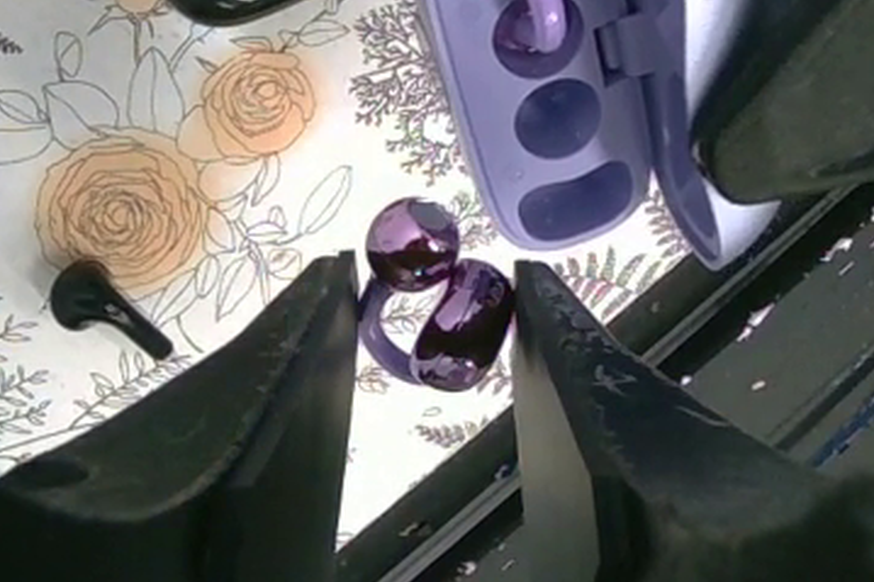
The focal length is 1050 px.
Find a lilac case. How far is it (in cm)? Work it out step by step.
Pixel: (573, 115)
Edge pixels: (430, 47), (730, 51)
Apparent size = √((730 - 430)² + (51 - 47)²) = 300 px
Actual size ≈ 4.0 cm
Distance = focal length × actual size / apparent size = 1050 × 4.0 / 300 = 14.0 cm
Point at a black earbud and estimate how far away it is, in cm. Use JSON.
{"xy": [86, 303], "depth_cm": 23.4}
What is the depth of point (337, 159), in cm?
26.1
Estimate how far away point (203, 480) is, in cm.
7.1
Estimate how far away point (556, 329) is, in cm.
11.2
